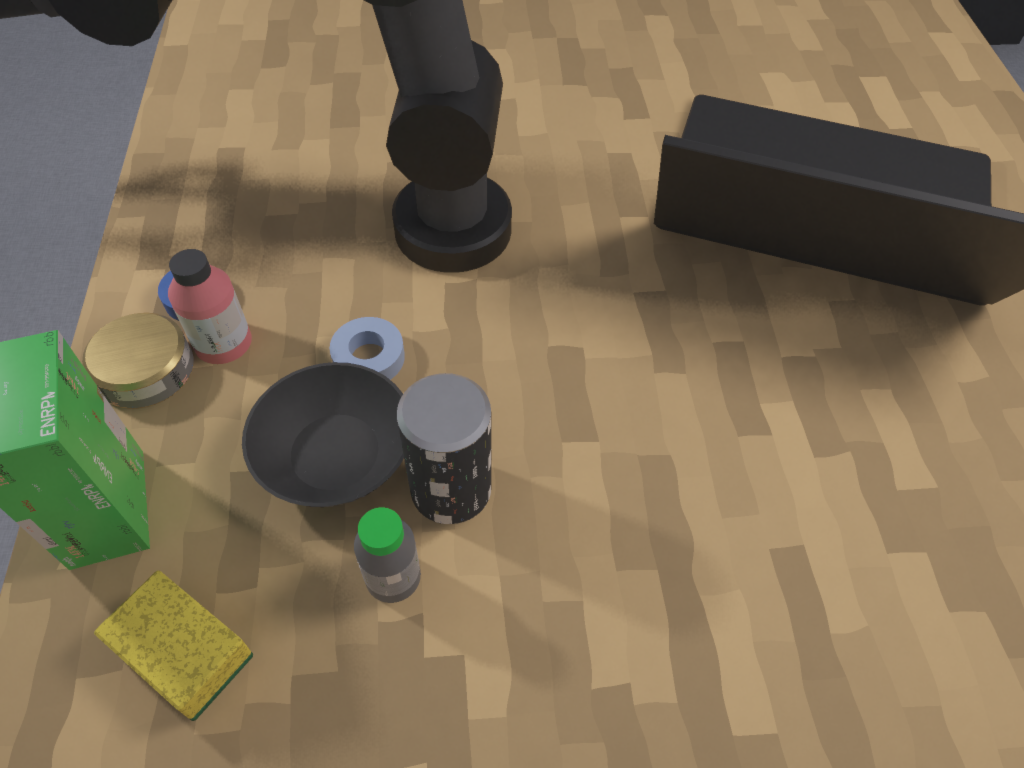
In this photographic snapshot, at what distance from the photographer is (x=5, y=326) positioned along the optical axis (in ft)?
6.081

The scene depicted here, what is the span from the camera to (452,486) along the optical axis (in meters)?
0.596

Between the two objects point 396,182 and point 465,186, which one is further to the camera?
point 396,182

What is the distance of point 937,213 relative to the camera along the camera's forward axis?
62.0 centimetres

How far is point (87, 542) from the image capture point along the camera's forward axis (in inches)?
23.65

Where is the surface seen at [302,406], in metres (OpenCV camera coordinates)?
(-0.179, 0.019, 0.697)

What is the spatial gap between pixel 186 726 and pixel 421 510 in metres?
0.221

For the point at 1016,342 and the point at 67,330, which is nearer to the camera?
the point at 1016,342

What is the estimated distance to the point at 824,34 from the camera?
105.6 cm

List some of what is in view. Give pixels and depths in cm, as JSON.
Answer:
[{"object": "laptop", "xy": [840, 204], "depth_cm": 65.6}, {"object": "bowl", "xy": [324, 435], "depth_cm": 69.2}]

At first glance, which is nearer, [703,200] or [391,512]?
[391,512]

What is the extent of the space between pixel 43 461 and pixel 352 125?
0.555 m

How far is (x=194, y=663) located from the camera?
0.552 meters

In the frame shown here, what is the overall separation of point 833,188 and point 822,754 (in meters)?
0.412

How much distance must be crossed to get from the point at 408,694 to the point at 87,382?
0.319m

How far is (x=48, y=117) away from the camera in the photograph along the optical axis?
2.278 metres

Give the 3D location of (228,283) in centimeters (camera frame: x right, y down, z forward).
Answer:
(-24.1, -8.5, 69.4)

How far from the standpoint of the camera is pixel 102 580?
62.0 centimetres
